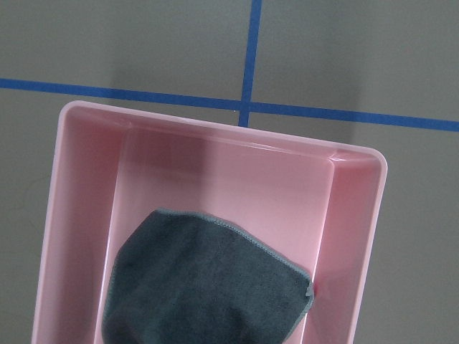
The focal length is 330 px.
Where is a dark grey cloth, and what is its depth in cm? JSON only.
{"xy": [195, 281], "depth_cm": 33.5}
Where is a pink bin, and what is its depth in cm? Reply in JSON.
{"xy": [306, 195], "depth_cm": 33.6}
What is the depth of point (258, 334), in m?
0.343
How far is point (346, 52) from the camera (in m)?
0.327
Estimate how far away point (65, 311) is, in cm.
29.9
